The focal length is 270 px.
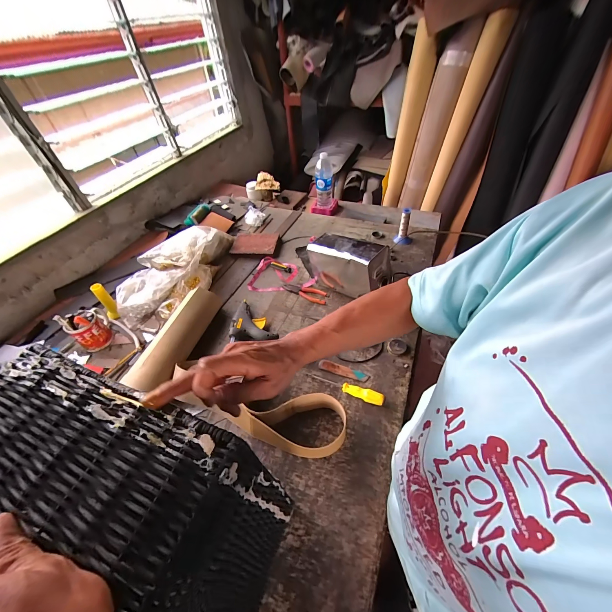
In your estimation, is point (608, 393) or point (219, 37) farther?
point (219, 37)

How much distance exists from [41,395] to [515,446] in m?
0.423

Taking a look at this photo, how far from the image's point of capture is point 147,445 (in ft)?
0.730

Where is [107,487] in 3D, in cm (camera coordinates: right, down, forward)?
(-14.8, 13.6, 20.3)

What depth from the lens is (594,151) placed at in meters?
1.196

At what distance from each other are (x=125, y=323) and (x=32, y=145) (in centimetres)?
70.4

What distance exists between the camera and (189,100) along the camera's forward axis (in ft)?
5.578

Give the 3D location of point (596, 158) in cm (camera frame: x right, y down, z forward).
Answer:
(130.6, -66.4, 122.0)

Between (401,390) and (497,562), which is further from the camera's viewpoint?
(401,390)

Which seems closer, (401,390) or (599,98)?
(401,390)

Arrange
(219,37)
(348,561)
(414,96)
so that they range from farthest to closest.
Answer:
(414,96), (219,37), (348,561)

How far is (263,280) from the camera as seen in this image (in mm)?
1002

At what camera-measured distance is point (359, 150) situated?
2222mm

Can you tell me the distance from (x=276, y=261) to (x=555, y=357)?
93.2 cm

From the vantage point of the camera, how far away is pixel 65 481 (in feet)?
0.685

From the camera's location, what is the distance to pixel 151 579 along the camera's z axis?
0.564ft

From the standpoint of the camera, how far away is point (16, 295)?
958mm

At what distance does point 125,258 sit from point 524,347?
1.377 metres

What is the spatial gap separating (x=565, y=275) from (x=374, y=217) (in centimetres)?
114.4

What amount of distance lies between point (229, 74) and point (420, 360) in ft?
6.343

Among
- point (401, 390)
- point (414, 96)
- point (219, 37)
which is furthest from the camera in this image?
point (414, 96)

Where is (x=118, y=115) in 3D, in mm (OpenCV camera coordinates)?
(-966, -980, 1399)

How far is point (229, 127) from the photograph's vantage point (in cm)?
174.1
